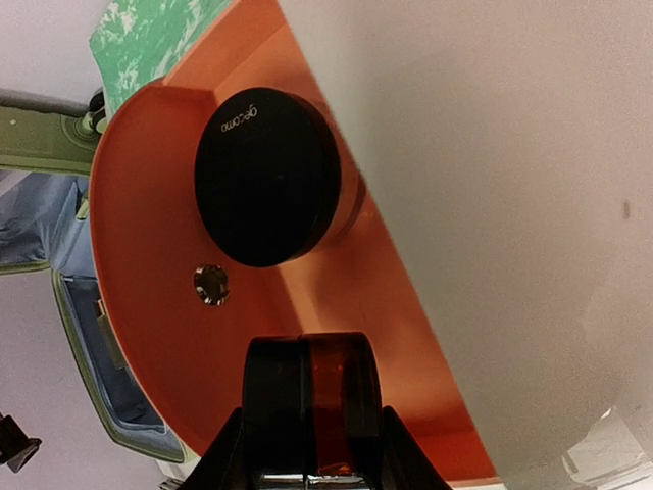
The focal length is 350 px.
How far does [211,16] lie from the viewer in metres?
0.229

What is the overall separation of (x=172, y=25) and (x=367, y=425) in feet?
1.189

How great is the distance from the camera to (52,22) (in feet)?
0.901

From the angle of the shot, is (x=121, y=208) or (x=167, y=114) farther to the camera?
(x=167, y=114)

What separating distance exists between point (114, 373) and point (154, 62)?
672 mm

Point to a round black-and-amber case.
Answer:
(311, 393)

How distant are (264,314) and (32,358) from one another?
0.914m

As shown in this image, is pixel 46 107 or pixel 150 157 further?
pixel 46 107

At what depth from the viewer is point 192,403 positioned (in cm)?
10.3

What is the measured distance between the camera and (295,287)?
0.147 m

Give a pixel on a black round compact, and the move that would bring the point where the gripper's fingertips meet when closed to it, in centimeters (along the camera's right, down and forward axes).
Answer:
(267, 176), offset (-1.6, -7.4, 1.5)

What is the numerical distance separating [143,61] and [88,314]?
0.606 meters

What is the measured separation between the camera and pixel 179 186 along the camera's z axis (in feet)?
0.429

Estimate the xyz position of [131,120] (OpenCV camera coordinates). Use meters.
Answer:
(-0.075, -0.049, 0.120)

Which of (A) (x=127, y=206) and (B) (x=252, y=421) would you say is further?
(A) (x=127, y=206)

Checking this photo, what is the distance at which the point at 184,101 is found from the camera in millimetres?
146

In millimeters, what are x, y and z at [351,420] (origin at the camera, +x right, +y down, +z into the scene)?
(7, 38, 69)

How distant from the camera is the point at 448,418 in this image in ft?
0.375

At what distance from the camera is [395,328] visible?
123 mm
